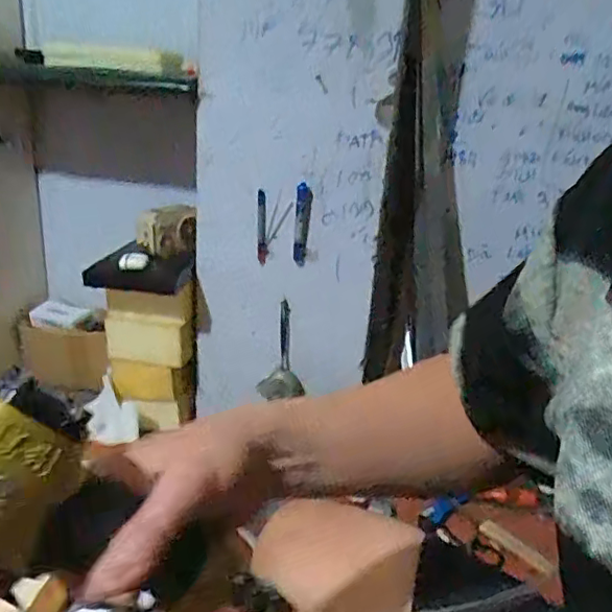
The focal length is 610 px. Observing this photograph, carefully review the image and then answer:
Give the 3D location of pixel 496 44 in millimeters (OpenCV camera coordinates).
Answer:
(396, -543, 1264)

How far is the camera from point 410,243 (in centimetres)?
128.8

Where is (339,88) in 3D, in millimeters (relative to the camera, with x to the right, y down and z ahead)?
(60, -384, 1073)

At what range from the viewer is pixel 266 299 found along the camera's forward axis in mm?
1108

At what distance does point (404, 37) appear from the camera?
111.6 centimetres

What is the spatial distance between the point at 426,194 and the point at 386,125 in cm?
24.0

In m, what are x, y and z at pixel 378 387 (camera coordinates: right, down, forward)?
(0.050, 0.057, 0.423)

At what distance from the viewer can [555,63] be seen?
1232mm

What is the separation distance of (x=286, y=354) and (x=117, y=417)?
13.15 inches

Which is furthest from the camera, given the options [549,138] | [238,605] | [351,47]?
[549,138]

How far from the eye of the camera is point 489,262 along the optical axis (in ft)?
4.213

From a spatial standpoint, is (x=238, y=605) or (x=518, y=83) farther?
(x=518, y=83)

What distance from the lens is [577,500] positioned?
204 mm

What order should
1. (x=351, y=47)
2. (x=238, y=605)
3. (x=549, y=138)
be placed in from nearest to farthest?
(x=238, y=605)
(x=351, y=47)
(x=549, y=138)

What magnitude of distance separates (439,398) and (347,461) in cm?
8.0

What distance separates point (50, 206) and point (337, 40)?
0.676 meters

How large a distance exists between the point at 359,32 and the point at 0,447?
1.008 meters

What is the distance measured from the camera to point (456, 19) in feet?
4.335

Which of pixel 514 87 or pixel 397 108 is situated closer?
pixel 397 108

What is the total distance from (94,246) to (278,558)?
110.8 cm

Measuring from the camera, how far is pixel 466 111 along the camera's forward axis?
4.219 ft

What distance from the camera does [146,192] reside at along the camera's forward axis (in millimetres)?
1467

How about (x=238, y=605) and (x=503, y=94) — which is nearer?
(x=238, y=605)
